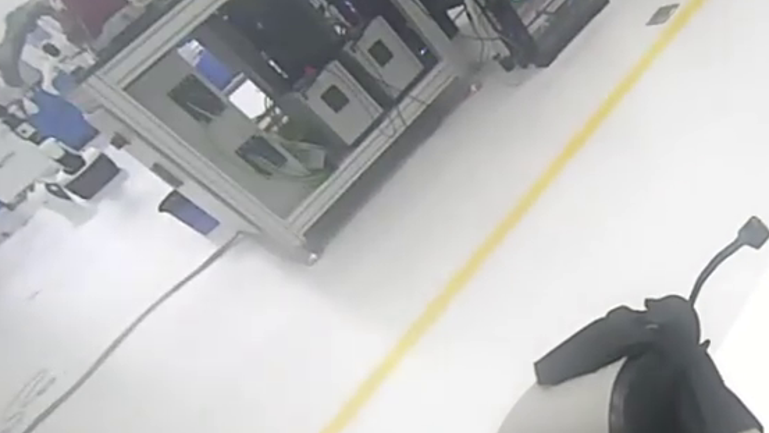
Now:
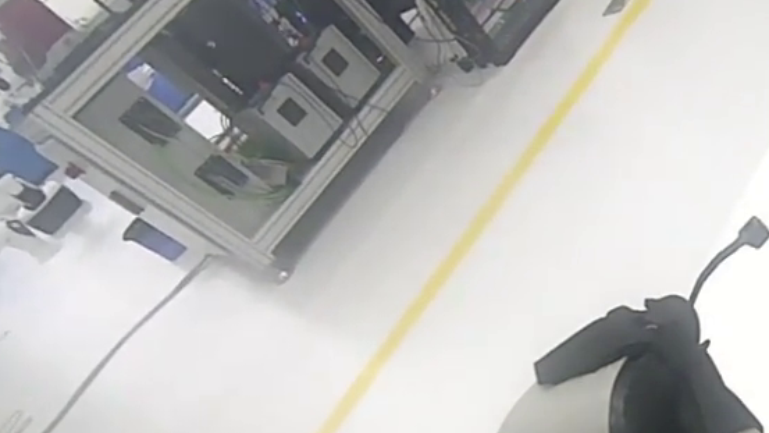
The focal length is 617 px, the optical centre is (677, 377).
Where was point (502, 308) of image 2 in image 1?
[528, 306]
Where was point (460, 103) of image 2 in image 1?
[499, 101]
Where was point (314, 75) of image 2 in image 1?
[359, 64]
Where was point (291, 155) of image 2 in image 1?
[330, 140]
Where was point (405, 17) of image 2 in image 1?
[451, 13]
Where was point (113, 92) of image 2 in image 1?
[164, 67]
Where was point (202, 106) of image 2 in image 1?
[246, 86]
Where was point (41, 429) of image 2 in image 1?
[63, 390]
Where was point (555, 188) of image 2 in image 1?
[588, 192]
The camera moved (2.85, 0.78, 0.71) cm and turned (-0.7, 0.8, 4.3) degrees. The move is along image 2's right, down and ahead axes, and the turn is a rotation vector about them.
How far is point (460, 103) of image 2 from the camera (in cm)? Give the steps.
Match in image 1: (499, 101)
Lens distortion: small
Without the rotation = (499, 101) rotated by (0.7, -0.8, -4.3) degrees = (468, 105)
Shift in x = 468 − 460 = 8 px, too small to triangulate
Depth ≈ 282.9 cm
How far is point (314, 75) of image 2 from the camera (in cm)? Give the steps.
Match in image 1: (359, 64)
Lens distortion: small
Without the rotation = (359, 64) rotated by (0.7, -0.8, -4.3) degrees = (323, 77)
Shift in x = 323 − 314 = 9 px, too small to triangulate
Depth ≈ 270.0 cm
